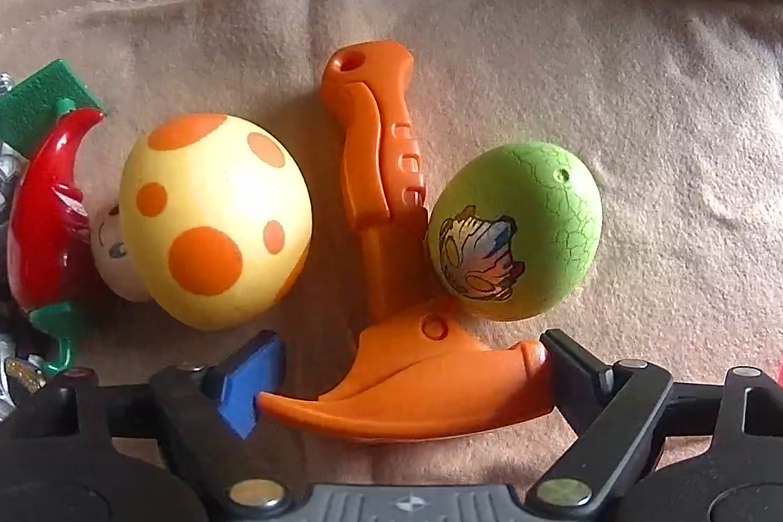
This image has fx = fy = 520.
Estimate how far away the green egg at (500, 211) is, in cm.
12.8
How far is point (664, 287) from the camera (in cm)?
17.7
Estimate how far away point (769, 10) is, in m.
0.22
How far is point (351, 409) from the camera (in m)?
0.12
